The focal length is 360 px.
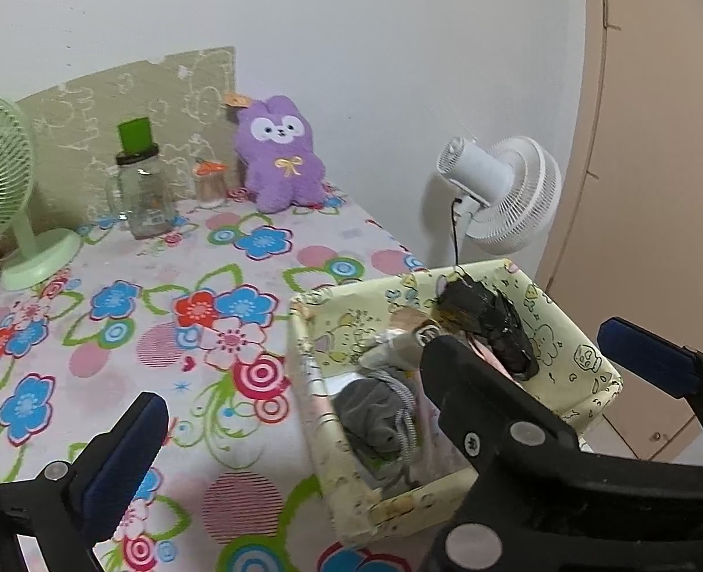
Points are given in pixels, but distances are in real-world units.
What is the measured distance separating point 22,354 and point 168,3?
0.584 metres

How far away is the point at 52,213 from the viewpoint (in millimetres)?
491

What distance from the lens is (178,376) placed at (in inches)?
11.43

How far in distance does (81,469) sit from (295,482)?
193mm

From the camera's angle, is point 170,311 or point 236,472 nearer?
point 236,472

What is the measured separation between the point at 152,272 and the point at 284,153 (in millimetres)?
278

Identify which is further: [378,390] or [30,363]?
[30,363]

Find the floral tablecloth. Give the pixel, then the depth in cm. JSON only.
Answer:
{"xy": [217, 294], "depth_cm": 38.8}

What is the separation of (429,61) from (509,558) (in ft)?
2.778

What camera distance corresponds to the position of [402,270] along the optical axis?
441mm

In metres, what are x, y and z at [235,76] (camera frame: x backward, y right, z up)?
(-0.536, -0.199, 0.379)

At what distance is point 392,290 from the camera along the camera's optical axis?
257 millimetres

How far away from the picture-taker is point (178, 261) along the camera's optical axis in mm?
441

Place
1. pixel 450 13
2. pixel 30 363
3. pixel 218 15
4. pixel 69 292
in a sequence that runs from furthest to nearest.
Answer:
pixel 450 13, pixel 218 15, pixel 69 292, pixel 30 363

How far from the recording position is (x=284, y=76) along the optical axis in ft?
1.880

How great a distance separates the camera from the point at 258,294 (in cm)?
39.1

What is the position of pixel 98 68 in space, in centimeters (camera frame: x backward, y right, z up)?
(-40.5, -41.5, 37.8)

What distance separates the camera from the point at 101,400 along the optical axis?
0.257 m
